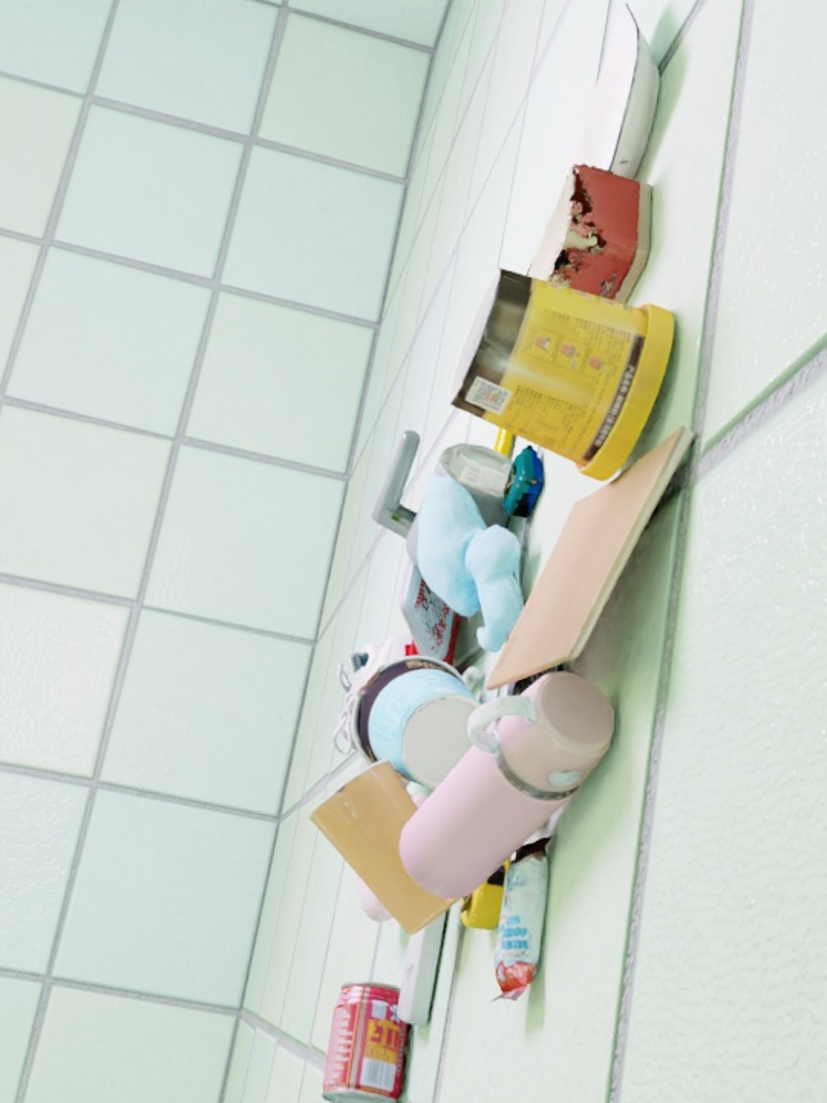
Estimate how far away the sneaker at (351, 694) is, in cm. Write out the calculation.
Edges: (393, 632), (341, 754)
Physical size parallel to the image plane ≈ 13.4 cm
Apparent size = √((393 − 341)² + (754 − 632)²) = 133 px
Focal length ≈ 1410 px
Depth = focal length × physical size / apparent size = 1410 × 13.4 / 133 = 142.1 cm
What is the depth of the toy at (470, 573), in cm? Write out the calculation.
Edges: (434, 473), (498, 651)
Physical size parallel to the image plane ≈ 15.9 cm
Apparent size = √((498 − 434)² + (651 − 473)²) = 189 px
Depth = focal length × physical size / apparent size = 1410 × 15.9 / 189 = 118.6 cm
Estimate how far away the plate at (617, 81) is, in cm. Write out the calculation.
Edges: (630, 8), (590, 166)
Physical size parallel to the image plane ≈ 12.9 cm
Apparent size = √((630 − 590)² + (166 − 8)²) = 163 px
Depth = focal length × physical size / apparent size = 1410 × 12.9 / 163 = 111.6 cm
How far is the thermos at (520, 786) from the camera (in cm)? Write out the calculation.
Edges: (587, 679), (413, 881)
Physical size parallel to the image plane ≈ 16.5 cm
Apparent size = √((587 − 413)² + (881 − 679)²) = 267 px
Depth = focal length × physical size / apparent size = 1410 × 16.5 / 267 = 87.1 cm
